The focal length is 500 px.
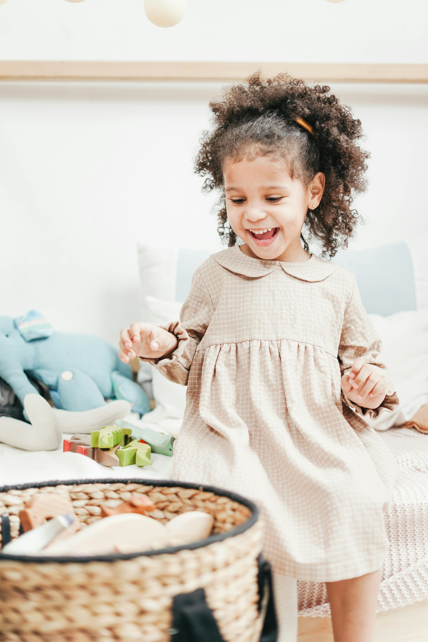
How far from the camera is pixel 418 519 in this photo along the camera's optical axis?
2.51 feet

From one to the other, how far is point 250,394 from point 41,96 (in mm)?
1133

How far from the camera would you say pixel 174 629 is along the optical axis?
0.40 metres

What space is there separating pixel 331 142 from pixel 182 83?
2.37ft

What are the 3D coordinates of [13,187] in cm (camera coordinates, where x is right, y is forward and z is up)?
(-57, 143, 38)

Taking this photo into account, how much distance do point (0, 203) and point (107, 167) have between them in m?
0.32

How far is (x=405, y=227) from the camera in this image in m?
1.53

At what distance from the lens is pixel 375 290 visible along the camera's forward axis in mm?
1253

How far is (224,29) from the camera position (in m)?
1.42

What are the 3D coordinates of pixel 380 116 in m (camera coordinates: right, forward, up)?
(0.49, 1.48, 0.60)

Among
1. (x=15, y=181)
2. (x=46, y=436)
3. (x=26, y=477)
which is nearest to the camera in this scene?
(x=26, y=477)

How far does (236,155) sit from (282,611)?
67cm

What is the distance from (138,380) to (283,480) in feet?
2.32

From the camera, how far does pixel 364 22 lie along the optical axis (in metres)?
1.44

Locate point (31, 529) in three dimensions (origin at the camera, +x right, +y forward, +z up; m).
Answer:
(-0.19, 0.52, -0.21)

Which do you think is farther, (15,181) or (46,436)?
(15,181)

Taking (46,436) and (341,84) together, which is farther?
(341,84)

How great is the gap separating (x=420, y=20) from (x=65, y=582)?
65.7 inches

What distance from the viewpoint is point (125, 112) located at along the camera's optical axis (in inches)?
56.9

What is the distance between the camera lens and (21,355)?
3.81 ft

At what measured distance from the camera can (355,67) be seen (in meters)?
1.37

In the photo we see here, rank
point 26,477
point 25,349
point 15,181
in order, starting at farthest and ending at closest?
point 15,181, point 25,349, point 26,477

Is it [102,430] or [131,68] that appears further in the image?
[131,68]
